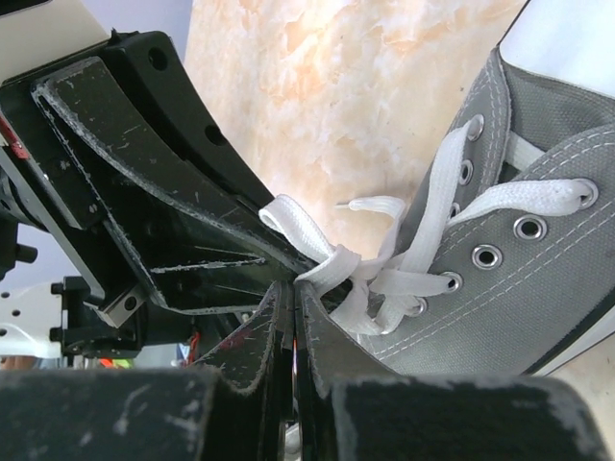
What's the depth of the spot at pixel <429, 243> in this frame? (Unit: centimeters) 14.1 centimeters
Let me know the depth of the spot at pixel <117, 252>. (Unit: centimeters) 16.7 centimeters
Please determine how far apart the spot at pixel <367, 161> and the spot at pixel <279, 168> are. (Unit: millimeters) 115 millimeters
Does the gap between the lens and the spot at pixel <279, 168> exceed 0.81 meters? no
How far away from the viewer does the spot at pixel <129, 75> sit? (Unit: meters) 0.141 meters
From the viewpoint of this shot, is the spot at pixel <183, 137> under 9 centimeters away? no
